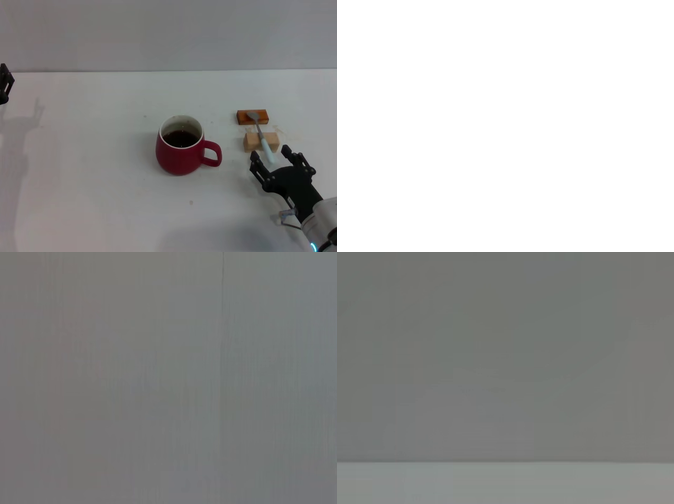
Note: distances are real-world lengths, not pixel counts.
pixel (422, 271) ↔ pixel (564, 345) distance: 10 cm.
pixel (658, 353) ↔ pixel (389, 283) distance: 17 cm.
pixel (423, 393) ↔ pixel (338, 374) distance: 6 cm.
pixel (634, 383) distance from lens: 46 cm.
